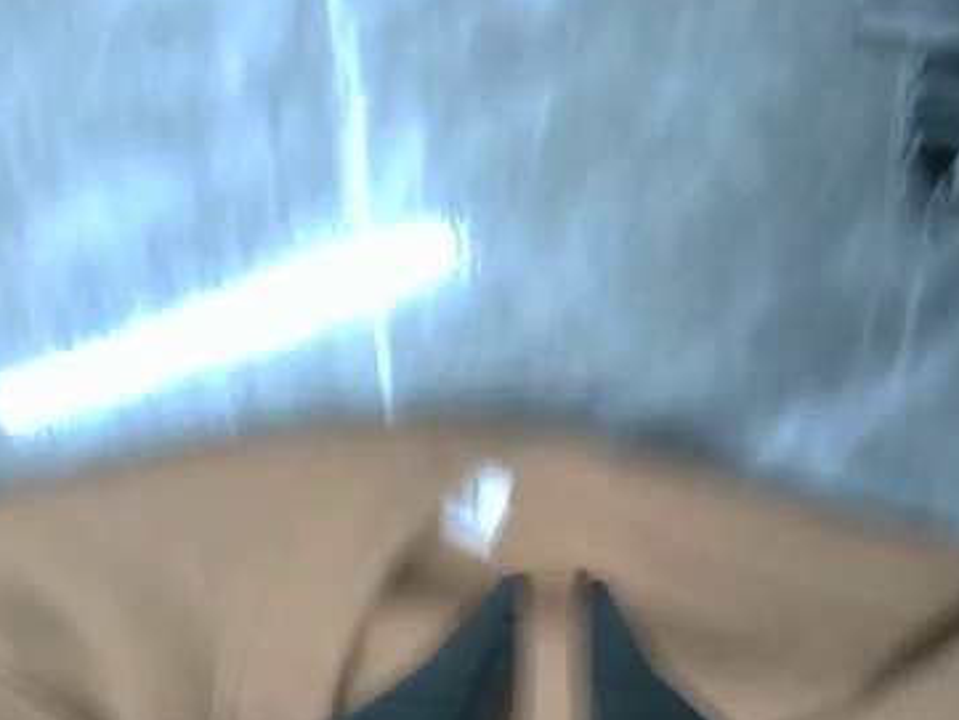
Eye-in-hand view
(1) Does the tan cloth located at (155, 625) lie closer than 8cm to the tips of the claw?
Options: No | Yes
Solution: No
